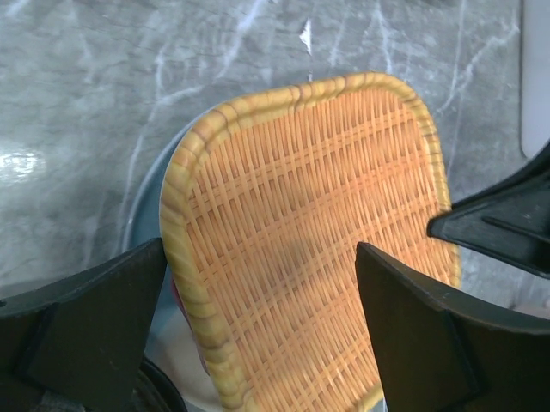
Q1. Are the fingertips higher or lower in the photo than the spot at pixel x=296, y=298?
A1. higher

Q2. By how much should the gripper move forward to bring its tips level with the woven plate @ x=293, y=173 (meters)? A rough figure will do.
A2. roughly 0.05 m

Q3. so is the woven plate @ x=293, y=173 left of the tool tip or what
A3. no

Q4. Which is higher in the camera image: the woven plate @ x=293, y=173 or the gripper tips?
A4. the woven plate @ x=293, y=173

